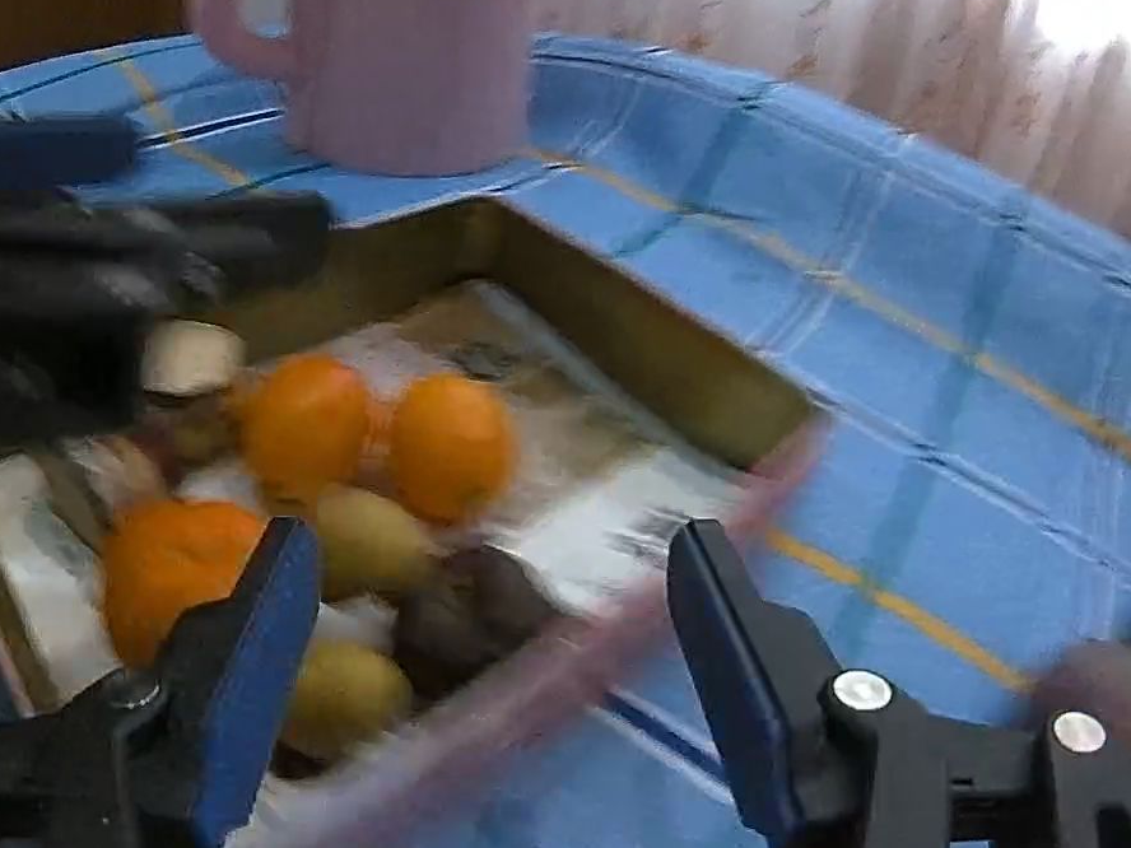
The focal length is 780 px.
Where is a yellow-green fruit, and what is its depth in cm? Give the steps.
Position in the image: (377, 545)
Endpoints: (373, 492), (377, 593)
Size in pixels = sqrt((377 - 373)^2 + (593 - 492)^2) = 101 px
Real size ≈ 2.3 cm
Depth = focal length * real size / size in pixels = 780 * 2.3 / 101 = 17.8 cm
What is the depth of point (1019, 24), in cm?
118.1
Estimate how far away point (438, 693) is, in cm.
14.8
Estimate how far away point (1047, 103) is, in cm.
131.1
